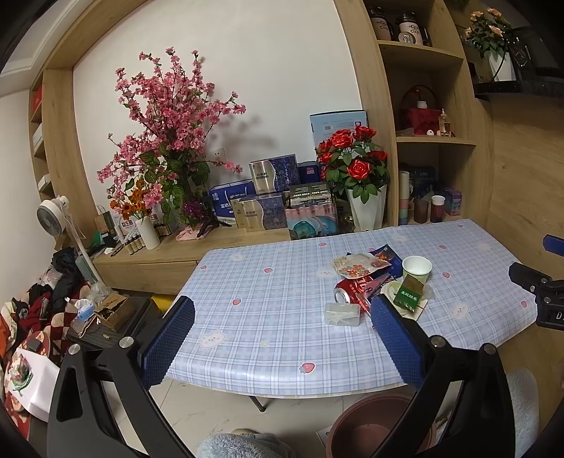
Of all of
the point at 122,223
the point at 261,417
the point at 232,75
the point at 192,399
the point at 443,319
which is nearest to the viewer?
the point at 443,319

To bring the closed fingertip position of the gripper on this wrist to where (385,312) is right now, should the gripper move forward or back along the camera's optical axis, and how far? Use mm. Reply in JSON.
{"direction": "back", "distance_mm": 36}

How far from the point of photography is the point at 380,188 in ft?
2.477

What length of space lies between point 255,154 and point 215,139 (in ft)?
0.828

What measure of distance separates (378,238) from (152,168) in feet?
3.582

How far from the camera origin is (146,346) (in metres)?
0.065

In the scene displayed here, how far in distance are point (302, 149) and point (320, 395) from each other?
104.9cm

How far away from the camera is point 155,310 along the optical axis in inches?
40.43

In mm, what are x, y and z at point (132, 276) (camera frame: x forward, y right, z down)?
(1136, -949, 274)

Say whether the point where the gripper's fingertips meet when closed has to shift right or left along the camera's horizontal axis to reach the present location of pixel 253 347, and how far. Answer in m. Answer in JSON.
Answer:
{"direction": "left", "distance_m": 0.061}

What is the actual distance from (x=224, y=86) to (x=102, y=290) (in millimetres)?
1403

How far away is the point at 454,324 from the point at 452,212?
0.702m

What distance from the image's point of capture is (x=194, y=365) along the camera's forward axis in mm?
405

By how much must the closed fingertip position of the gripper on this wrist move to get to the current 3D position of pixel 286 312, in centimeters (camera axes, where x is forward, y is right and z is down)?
(39.3, 1.5, 16.4)

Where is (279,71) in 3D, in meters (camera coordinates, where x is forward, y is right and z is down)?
(0.882, -0.008, -0.829)

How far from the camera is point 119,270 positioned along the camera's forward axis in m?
1.141

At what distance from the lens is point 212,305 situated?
1.945ft

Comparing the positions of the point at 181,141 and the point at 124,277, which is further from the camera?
the point at 124,277

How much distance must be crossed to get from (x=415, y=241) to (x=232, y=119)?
3.435ft

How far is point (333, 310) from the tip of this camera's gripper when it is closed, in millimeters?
351

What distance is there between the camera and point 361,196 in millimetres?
701

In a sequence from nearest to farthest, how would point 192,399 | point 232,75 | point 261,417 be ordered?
1. point 261,417
2. point 192,399
3. point 232,75

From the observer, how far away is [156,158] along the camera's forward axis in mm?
966

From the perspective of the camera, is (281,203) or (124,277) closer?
(281,203)

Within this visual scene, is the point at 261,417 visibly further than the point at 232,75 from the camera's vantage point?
No

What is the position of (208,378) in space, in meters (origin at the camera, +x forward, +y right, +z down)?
(0.385, -0.159, 0.320)

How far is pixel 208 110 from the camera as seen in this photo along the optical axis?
2.636ft
